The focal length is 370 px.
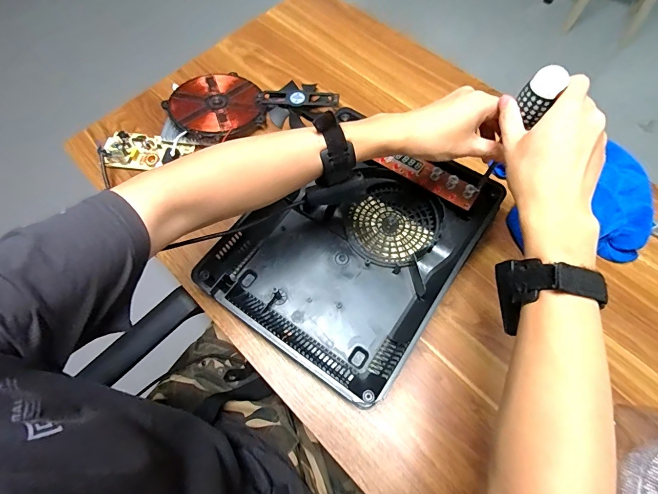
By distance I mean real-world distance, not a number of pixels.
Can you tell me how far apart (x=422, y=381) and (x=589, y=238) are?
25.3cm

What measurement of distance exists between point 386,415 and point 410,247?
0.709 feet

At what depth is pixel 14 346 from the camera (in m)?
0.258

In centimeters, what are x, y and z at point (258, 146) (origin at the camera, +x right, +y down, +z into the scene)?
(-6.8, -9.7, 35.5)

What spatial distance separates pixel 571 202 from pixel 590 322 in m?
0.094

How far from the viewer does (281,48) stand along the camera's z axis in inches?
27.62

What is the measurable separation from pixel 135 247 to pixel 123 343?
336 millimetres

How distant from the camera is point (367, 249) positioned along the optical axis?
19.78 inches

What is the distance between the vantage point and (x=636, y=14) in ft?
5.539

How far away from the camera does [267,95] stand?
2.076 feet

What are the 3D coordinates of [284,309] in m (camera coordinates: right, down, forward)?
(-0.058, 0.081, 0.476)

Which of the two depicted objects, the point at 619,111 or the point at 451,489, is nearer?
the point at 451,489

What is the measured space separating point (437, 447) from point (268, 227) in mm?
348

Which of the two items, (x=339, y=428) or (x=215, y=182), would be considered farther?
(x=339, y=428)

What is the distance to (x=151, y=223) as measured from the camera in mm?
333

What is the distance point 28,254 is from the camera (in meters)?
0.269

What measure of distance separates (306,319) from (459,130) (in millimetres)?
284

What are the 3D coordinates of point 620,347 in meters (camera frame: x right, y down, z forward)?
(0.368, 0.127, 0.464)

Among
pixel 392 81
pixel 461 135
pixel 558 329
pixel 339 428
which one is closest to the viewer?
pixel 558 329

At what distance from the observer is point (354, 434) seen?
1.413 feet

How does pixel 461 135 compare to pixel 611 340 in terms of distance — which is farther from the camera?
pixel 611 340

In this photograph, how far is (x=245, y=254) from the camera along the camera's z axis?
0.512m

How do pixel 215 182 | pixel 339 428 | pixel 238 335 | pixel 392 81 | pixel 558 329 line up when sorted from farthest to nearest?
pixel 392 81 > pixel 238 335 > pixel 339 428 > pixel 215 182 > pixel 558 329
